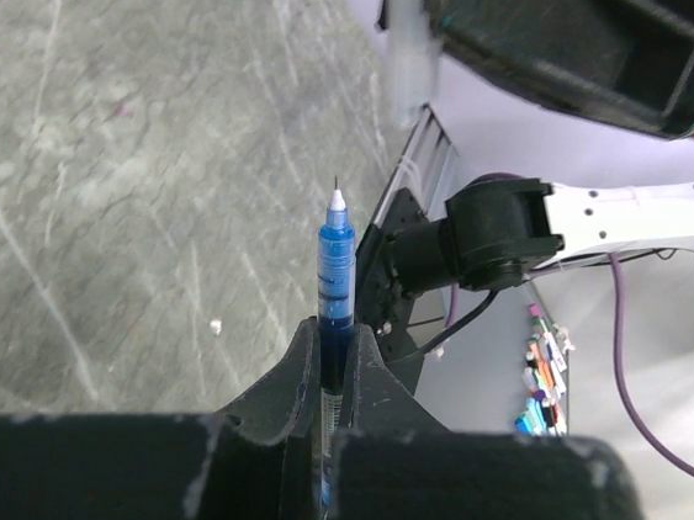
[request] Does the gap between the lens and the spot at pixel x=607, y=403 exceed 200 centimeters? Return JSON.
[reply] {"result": false}
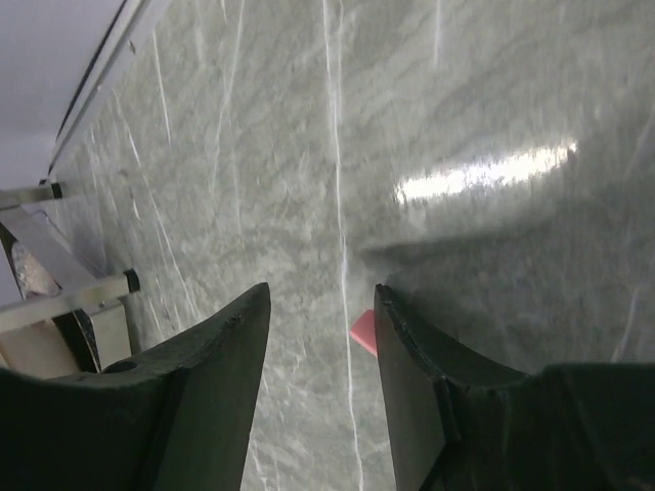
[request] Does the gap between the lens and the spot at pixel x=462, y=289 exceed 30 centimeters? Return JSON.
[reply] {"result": false}
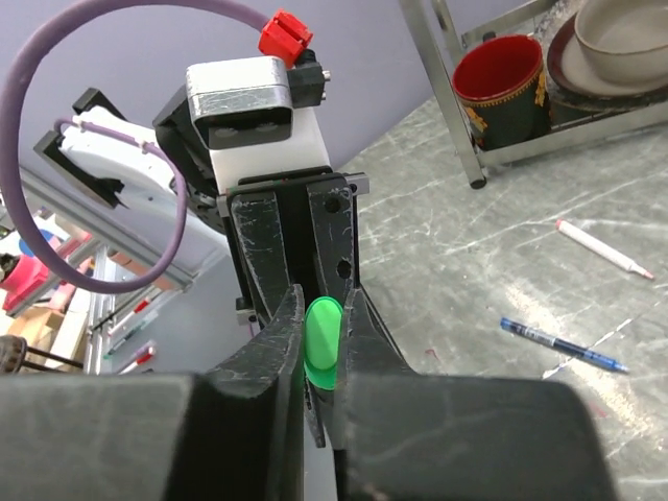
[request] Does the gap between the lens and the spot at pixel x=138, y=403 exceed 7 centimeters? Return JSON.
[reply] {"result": false}
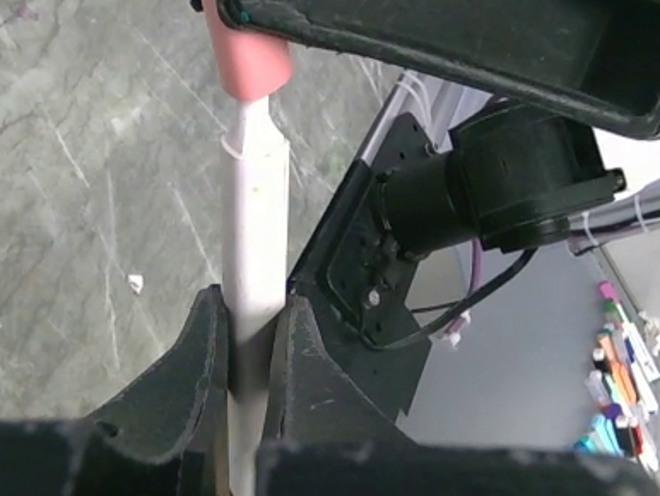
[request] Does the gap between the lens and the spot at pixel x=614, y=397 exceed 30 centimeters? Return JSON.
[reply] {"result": true}
